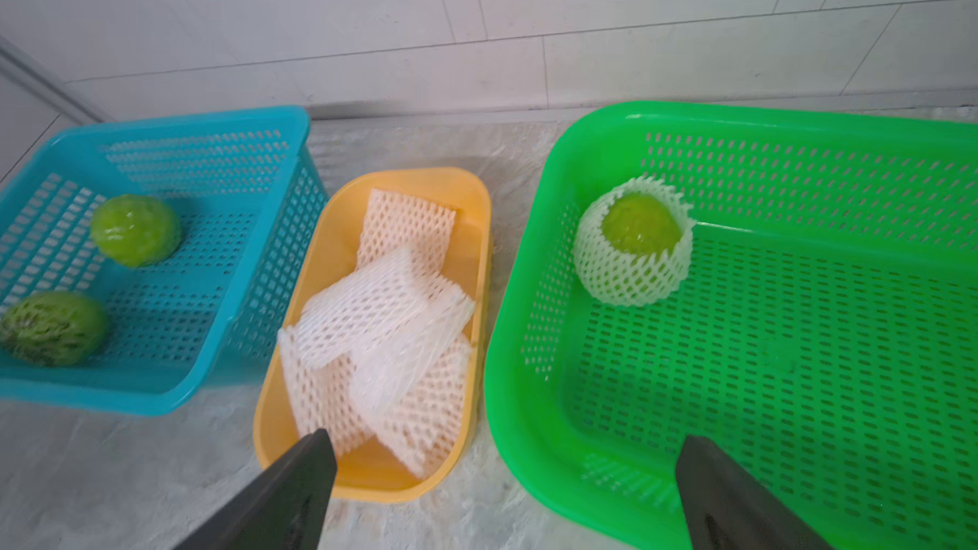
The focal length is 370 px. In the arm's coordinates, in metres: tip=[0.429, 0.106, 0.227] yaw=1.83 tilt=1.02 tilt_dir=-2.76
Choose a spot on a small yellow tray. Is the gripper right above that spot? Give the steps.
Small yellow tray: at (372, 476)
Spot straight below the gripper: (548, 468)
Offset right in the picture ≈ -0.135 m
Offset up in the picture ≈ -0.002 m
Picture right, in the arm's axes = (cos(yaw), sin(yaw)) = (cos(1.83), sin(1.83)) = (-0.256, 0.967)
Picture up, in the arm's axes = (-sin(yaw), cos(yaw)) = (-0.967, -0.256)
Move = offset right * picture right + offset up * picture up = -0.135 * (-0.256, 0.967) + (-0.002) * (-0.967, -0.256) = (0.036, -0.130) m
Target = tip + move = (0.429, 0.106) + (0.036, -0.130) = (0.465, -0.024) m
Distance to move = sqrt(0.036^2 + (-0.130)^2) = 0.135 m
Lined up (within 0.02 m)? 0.135 >= 0.02, so no
